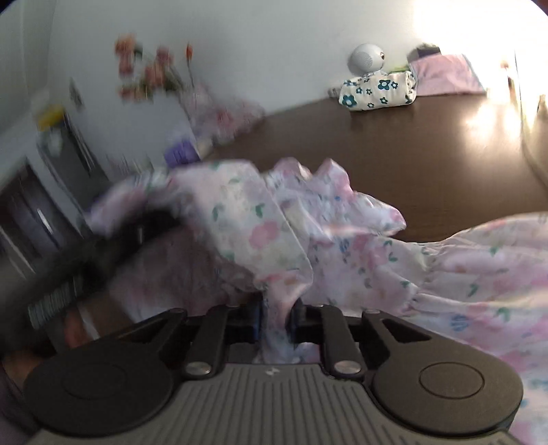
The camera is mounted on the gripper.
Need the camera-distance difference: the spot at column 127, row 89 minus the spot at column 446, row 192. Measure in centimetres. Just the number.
64.4
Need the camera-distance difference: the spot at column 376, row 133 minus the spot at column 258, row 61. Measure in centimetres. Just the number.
-36.1
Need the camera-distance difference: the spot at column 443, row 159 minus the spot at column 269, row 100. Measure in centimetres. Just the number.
-58.2
